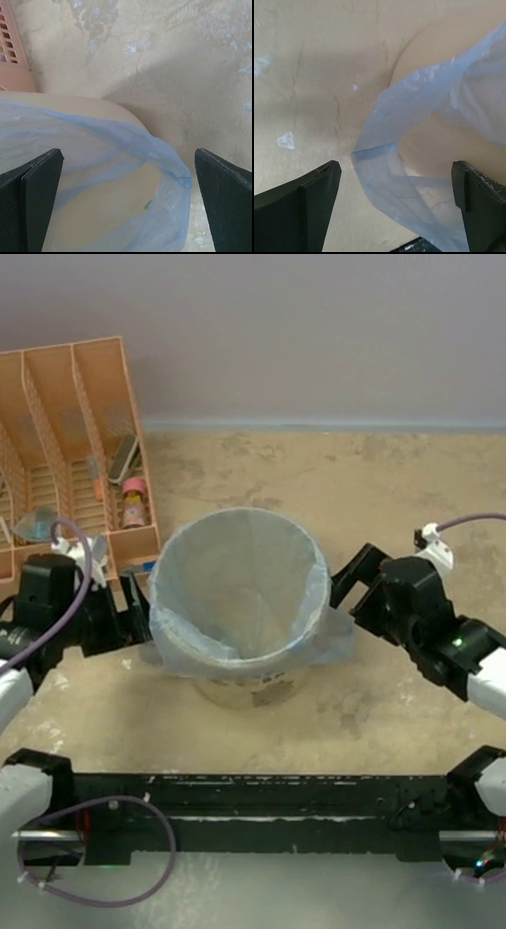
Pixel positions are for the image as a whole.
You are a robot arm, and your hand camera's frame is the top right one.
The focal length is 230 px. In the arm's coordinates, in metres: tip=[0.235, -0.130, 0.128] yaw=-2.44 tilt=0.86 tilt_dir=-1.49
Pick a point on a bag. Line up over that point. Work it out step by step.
Bag: at (395, 178)
Where the gripper would land: (341, 135)
Gap right in the image ≈ 0.048 m
Gap up in the image ≈ -0.050 m
Image right, in the arm's axes = (cos(yaw), sin(yaw)) = (cos(-2.44), sin(-2.44)) = (-0.764, -0.645)
Image up, in the arm's axes = (-sin(yaw), cos(yaw)) = (0.645, -0.764)
Move = gap right * image right + gap up * image up = 0.048 * (-0.764, -0.645) + (-0.050) * (0.645, -0.764) = (-0.069, 0.007) m
Target = tip + move = (0.235, -0.130) + (-0.069, 0.007) = (0.166, -0.123) m
Length of the move = sqrt((-0.069)^2 + 0.007^2) = 0.069 m
Lined up to begin with (within 0.02 m)? 0.069 >= 0.02, so no
